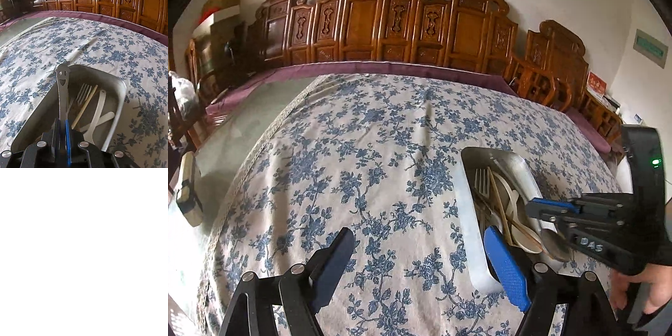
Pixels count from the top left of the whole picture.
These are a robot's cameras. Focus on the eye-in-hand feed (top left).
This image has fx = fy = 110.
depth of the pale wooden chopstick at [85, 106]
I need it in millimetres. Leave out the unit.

204

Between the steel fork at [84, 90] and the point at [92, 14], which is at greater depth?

point at [92, 14]

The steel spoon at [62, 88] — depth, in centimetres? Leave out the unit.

14.6

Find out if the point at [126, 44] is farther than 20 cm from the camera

Yes.

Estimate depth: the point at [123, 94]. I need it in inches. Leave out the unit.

7.5

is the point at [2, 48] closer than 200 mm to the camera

No.

